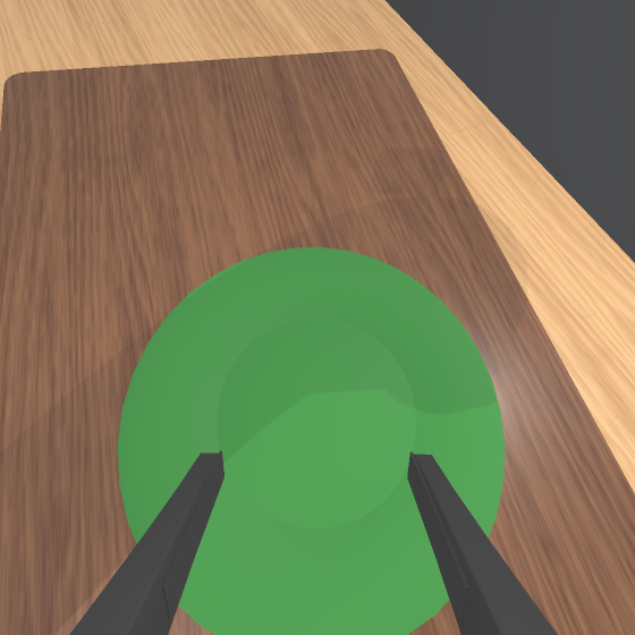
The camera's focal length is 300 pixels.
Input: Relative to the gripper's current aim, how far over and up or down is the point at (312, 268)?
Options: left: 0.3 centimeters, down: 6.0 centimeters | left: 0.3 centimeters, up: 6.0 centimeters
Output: left: 0.3 centimeters, up: 6.0 centimeters
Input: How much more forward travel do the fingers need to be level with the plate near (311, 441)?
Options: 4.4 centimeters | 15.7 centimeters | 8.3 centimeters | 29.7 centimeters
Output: 4.4 centimeters
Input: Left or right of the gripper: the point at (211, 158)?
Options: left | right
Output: left
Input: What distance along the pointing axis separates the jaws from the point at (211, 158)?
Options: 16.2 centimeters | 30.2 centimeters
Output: 16.2 centimeters
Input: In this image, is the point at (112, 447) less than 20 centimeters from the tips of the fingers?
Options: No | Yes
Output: Yes
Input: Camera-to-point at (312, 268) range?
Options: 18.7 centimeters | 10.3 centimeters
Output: 18.7 centimeters
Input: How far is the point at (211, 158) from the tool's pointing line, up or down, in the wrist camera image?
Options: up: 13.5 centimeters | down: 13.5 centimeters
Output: up: 13.5 centimeters
